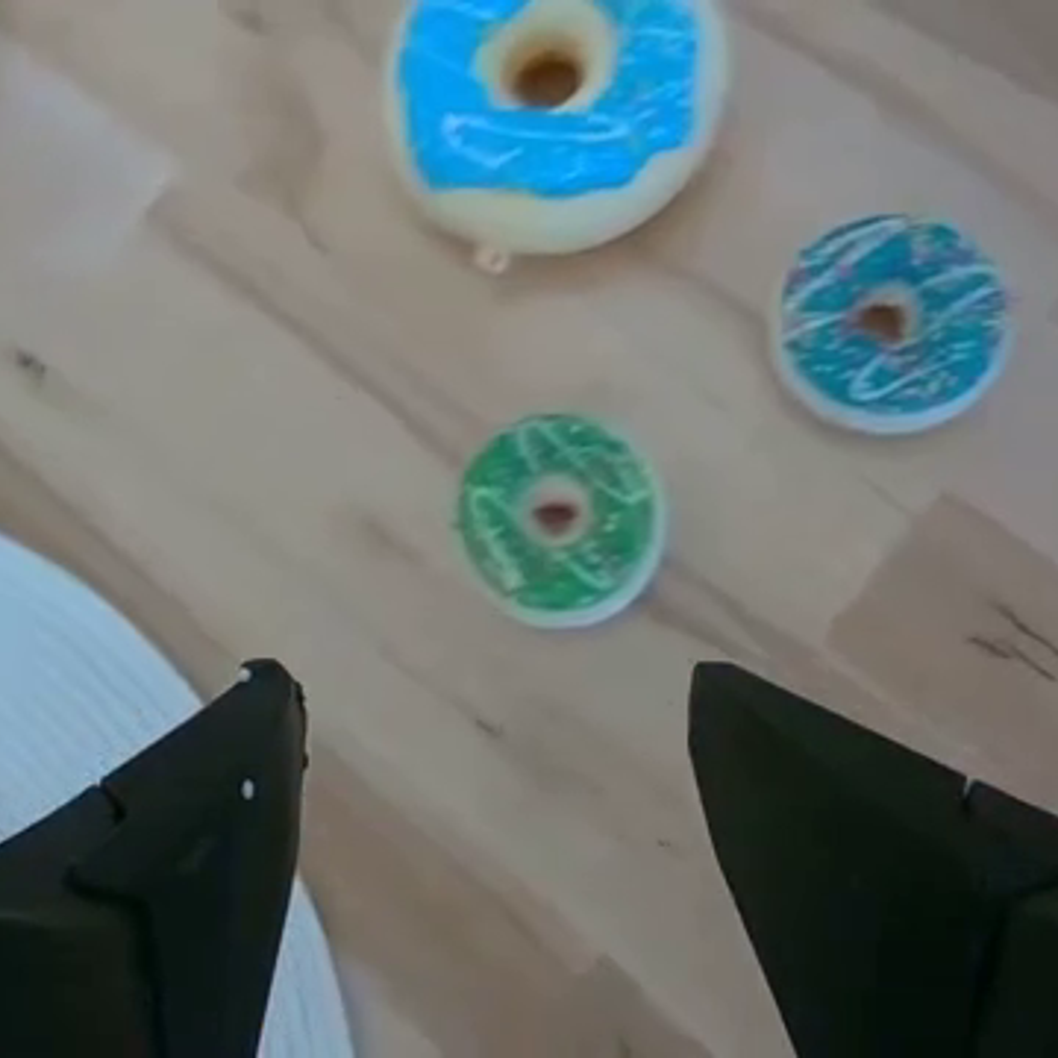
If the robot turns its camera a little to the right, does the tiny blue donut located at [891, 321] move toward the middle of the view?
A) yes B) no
A)
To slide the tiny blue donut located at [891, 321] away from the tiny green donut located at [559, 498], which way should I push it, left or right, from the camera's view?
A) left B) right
B)
